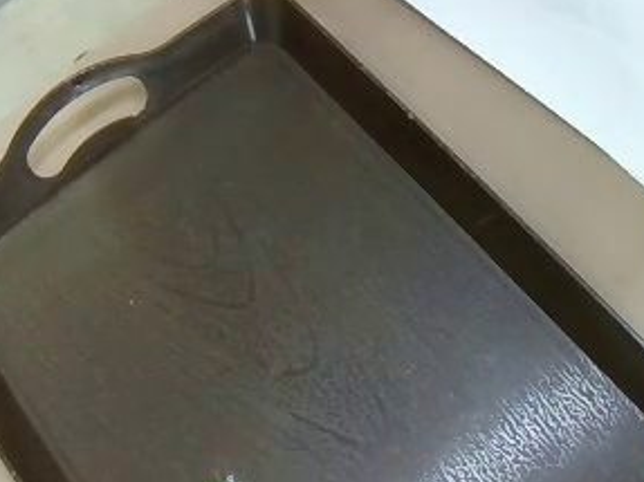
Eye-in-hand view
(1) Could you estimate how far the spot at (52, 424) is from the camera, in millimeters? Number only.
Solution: 420
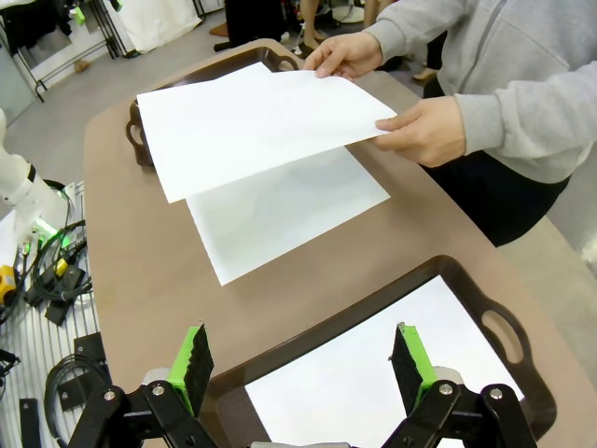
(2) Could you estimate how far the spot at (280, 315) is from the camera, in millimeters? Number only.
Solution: 441
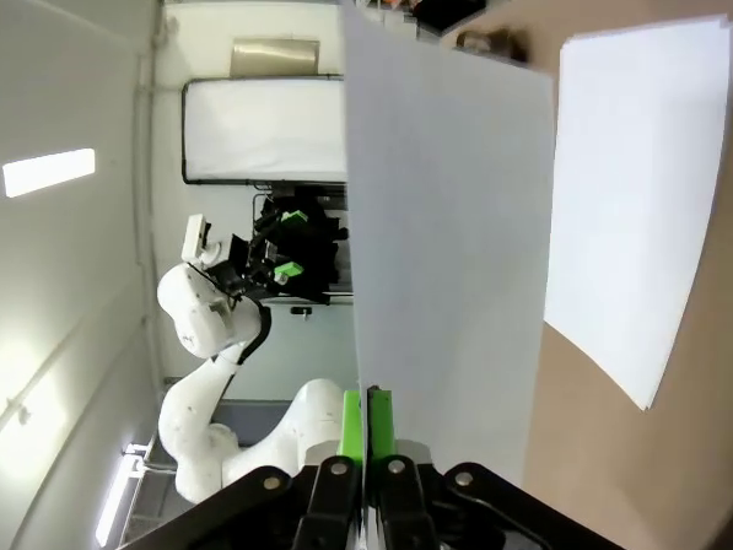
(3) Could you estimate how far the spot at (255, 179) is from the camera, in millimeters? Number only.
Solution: 3943
